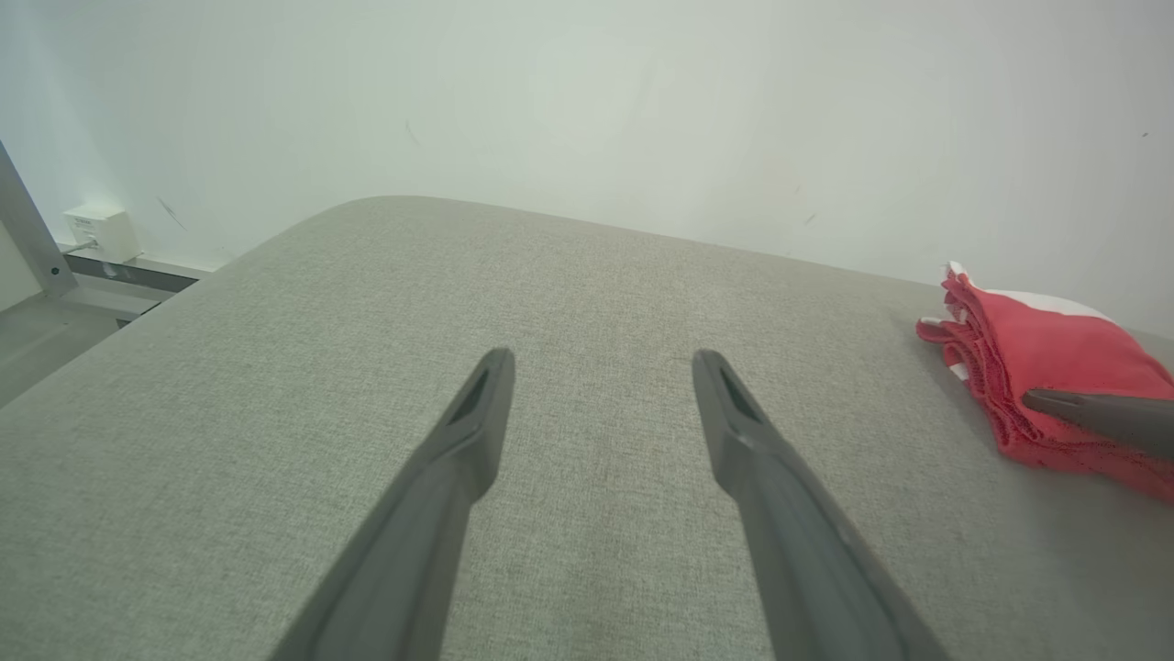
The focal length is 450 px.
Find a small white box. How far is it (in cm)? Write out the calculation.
Pixel: (99, 223)
Opposite edges: (92, 206), (114, 263)
Apparent size = sqrt((114 - 92)**2 + (263 - 206)**2) = 61 px
Actual size ~ 10.3 cm
Depth = focal length * actual size / apparent size = 450 * 10.3 / 61 = 76.0 cm
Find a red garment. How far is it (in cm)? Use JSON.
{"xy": [1024, 341], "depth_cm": 25.3}
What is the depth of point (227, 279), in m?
0.332
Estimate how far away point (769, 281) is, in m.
0.389
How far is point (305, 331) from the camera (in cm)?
27.7
